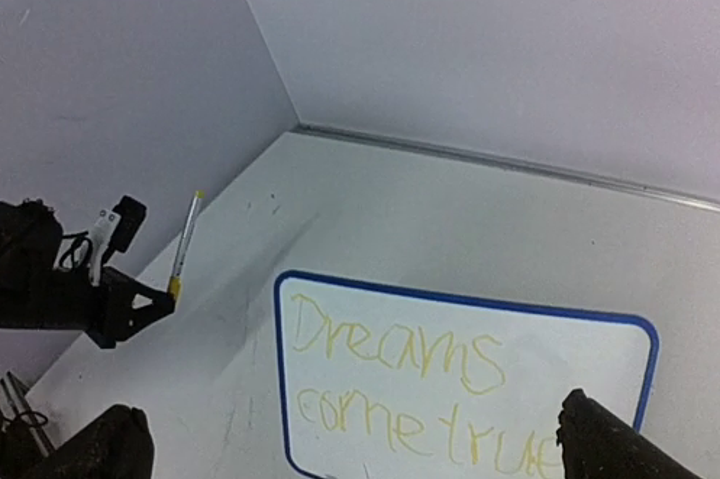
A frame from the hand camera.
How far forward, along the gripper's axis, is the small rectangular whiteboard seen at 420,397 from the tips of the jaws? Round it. 19 centimetres
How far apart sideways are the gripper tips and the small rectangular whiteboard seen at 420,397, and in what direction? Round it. 5 centimetres to the right
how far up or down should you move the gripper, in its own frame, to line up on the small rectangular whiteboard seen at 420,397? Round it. 22 centimetres down
